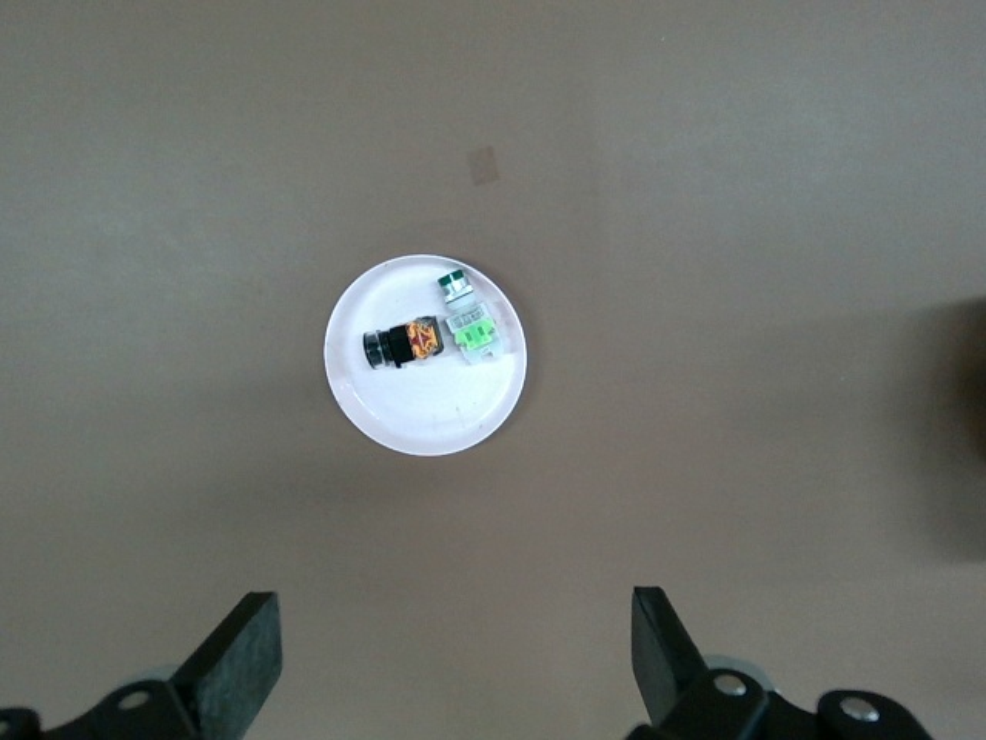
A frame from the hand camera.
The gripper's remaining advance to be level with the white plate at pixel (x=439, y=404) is 0.403 meters.
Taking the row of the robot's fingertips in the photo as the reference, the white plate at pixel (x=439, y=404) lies above it.
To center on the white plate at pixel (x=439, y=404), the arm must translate left.
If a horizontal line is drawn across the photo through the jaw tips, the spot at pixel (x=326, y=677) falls below it.
